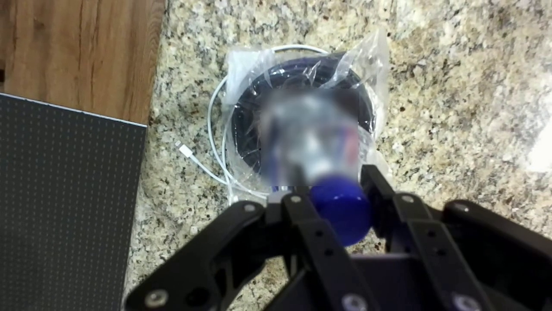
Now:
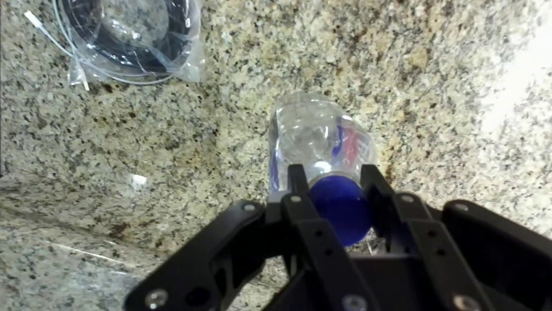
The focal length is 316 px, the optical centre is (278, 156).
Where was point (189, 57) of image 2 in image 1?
hidden
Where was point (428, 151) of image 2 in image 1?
out of view
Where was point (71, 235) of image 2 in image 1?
out of view
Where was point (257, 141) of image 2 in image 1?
hidden
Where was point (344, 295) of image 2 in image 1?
on the gripper
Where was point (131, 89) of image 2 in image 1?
hidden
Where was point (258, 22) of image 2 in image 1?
[434, 128]
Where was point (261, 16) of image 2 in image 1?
[437, 122]
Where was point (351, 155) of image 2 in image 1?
moved
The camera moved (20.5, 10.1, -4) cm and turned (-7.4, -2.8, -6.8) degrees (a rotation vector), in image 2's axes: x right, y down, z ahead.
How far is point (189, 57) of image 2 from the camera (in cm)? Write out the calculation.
In image 1: hidden, so can't triangulate
Depth by eye: about 37.4 cm
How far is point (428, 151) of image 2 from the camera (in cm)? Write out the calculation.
In image 1: out of view, so can't triangulate
Depth by eye: about 41.3 cm
